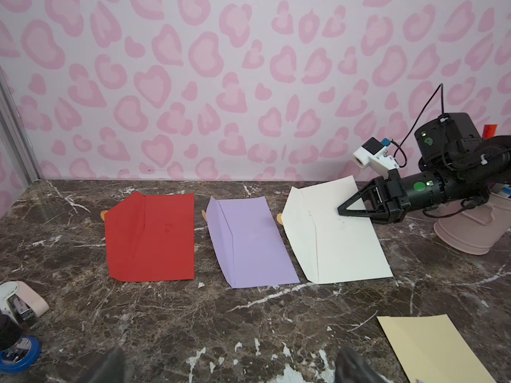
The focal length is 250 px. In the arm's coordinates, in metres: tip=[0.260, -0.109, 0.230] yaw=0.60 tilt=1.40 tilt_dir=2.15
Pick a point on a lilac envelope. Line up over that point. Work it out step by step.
Lilac envelope: pixel (254, 261)
Where the gripper would land: below the image
Gap right in the image ≈ 0.068 m
Gap up in the image ≈ 0.252 m
Image right, in the arm's axes = (cos(yaw), sin(yaw)) = (cos(0.60), sin(0.60)) = (0.825, 0.565)
Image up, in the arm's axes = (-sin(yaw), cos(yaw)) = (-0.565, 0.825)
Move = gap right * image right + gap up * image up = 0.068 * (0.825, 0.565) + 0.252 * (-0.565, 0.825) = (-0.086, 0.246) m
Goal = tip + move = (0.260, -0.109) + (-0.086, 0.246) = (0.174, 0.137) m
Distance to move = sqrt((-0.086)^2 + 0.246^2) = 0.261 m
Lined up before moving (within 0.02 m)? 0.261 >= 0.02, so no
